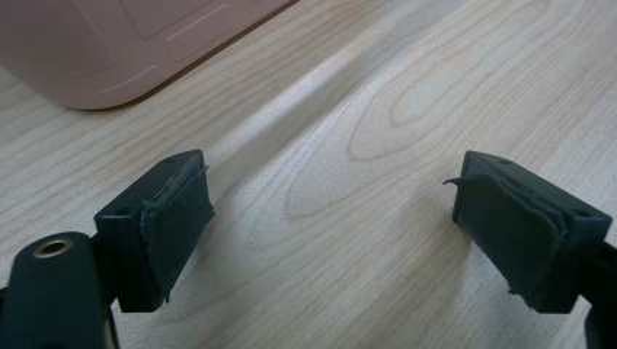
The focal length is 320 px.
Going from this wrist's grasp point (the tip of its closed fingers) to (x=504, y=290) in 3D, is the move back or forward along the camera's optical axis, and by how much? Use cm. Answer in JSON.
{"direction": "back", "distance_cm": 1.8}

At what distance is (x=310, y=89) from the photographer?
12.4 centimetres

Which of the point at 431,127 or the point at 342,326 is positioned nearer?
the point at 342,326

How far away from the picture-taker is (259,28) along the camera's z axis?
13.7 centimetres

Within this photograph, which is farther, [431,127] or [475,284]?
[431,127]

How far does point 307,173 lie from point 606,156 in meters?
0.105

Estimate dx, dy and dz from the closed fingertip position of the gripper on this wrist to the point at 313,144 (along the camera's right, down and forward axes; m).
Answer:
(-0.003, -0.006, 0.005)

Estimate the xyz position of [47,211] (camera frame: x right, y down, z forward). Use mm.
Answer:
(-86, 12, 103)

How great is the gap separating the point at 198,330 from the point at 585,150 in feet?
0.463

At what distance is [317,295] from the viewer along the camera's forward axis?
91 millimetres

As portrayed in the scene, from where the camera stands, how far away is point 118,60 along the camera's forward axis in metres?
0.100

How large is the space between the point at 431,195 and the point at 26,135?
0.147 meters

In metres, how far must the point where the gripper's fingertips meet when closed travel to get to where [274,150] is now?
0.018

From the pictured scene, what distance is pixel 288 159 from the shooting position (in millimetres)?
111

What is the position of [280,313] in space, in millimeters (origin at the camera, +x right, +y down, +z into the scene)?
(-8, 39, 89)

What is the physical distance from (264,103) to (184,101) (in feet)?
0.102

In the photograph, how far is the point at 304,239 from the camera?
98mm

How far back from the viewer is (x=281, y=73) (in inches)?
5.00

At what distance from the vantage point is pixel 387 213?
0.102 m

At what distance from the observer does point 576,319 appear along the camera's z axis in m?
0.082

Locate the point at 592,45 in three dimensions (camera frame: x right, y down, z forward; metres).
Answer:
(0.120, -0.054, 0.132)

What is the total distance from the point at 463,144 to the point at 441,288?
0.051m

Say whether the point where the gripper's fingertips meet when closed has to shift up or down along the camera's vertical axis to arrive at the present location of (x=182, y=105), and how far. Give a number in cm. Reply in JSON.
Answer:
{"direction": "up", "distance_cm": 2.2}

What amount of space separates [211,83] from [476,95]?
0.104 meters
